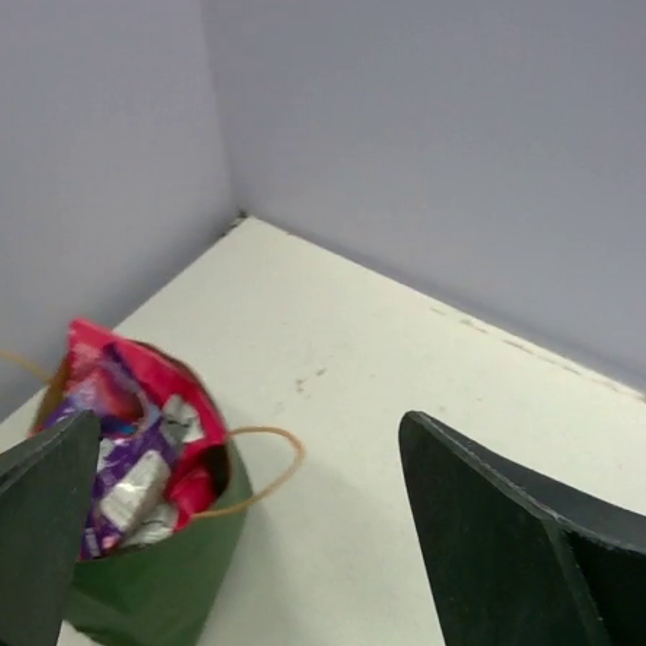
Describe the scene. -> A green bag with thin tan handles stands on a white surface, filled with red, purple and silver packets. Plain greyish walls meet in a corner behind it. Two dark gripper fingers reach in from the bottom of the view.
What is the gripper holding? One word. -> Nothing
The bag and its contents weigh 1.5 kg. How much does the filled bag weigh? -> The filled bag weighs 1.5 kg.
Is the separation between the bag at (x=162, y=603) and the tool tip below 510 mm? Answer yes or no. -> Yes.
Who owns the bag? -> Can't tell from the photo.
